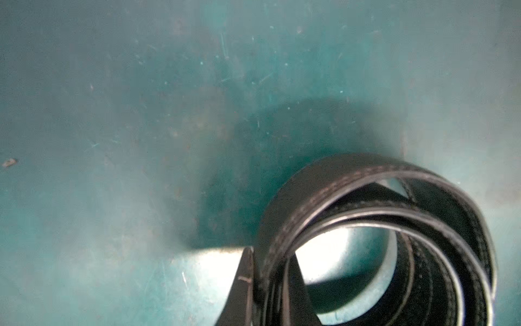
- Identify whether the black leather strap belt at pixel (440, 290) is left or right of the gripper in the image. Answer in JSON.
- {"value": "right"}
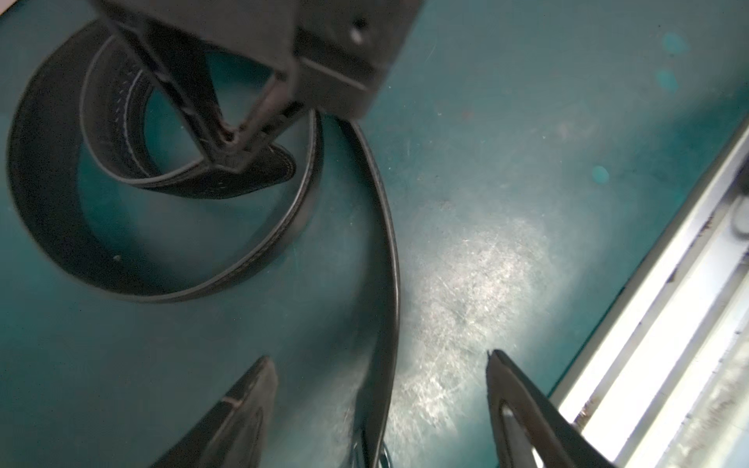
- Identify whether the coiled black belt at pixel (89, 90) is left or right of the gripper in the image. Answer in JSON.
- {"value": "left"}
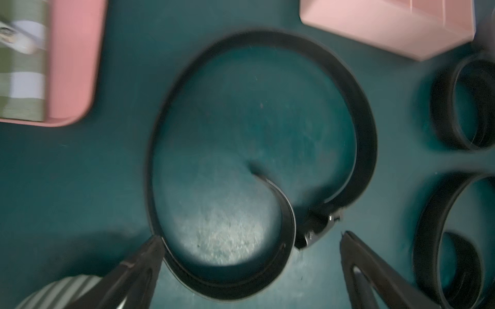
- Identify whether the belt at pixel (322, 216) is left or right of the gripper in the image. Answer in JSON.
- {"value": "right"}
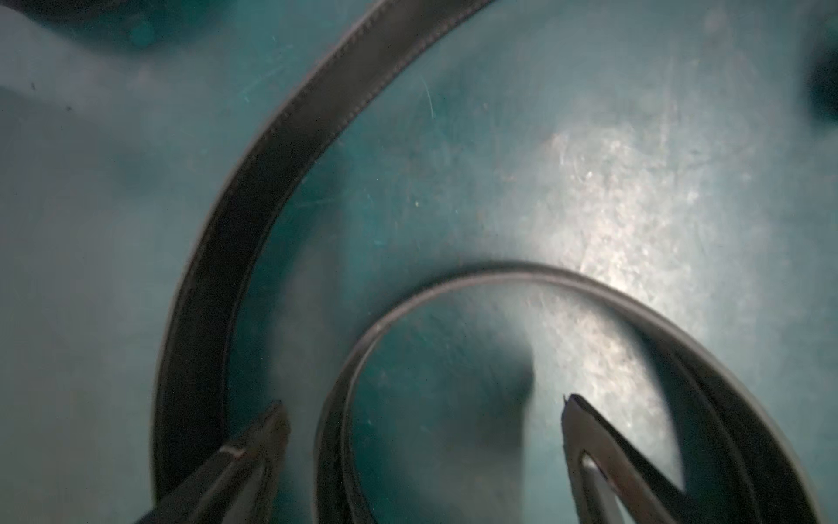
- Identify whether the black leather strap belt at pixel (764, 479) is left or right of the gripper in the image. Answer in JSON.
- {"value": "right"}
